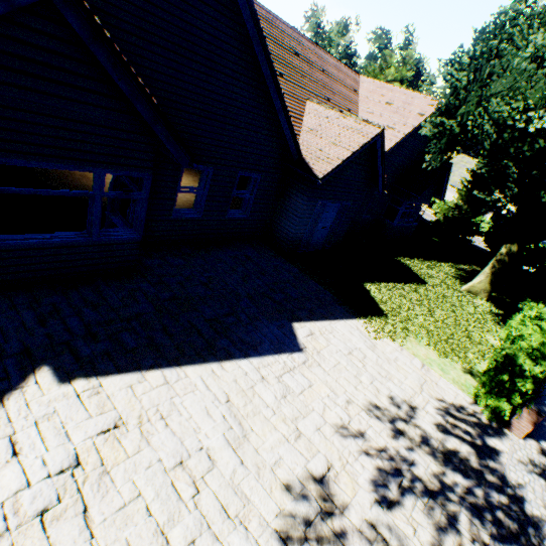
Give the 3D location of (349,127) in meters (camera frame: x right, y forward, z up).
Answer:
(2.83, 11.81, 5.37)

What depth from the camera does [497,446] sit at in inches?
279

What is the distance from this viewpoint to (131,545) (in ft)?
12.4

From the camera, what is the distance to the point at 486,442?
708 cm

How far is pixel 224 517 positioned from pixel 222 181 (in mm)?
8484

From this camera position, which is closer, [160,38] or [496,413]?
[160,38]

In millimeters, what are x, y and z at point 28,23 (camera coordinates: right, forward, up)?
(-3440, 4794, 3527)

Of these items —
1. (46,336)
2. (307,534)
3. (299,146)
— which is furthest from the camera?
(299,146)

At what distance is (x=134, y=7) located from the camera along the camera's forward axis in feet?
21.0

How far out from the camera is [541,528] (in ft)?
18.3

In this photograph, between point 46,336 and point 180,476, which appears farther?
point 46,336

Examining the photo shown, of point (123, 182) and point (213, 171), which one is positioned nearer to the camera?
point (123, 182)

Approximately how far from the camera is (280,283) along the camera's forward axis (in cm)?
1040

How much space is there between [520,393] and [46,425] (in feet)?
34.3

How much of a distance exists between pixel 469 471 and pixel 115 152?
31.0 feet

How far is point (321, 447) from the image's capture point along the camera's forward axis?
5661mm

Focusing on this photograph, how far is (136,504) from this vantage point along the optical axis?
163 inches

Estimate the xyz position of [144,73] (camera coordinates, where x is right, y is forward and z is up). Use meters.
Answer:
(-2.74, 7.13, 4.30)

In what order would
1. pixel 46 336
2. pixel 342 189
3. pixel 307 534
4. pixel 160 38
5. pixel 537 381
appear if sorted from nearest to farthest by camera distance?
1. pixel 307 534
2. pixel 46 336
3. pixel 160 38
4. pixel 537 381
5. pixel 342 189

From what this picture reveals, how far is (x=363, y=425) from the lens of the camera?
252 inches

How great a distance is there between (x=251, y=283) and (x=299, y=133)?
621 cm

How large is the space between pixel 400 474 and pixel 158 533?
4095 mm

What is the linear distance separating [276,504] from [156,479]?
5.67 ft
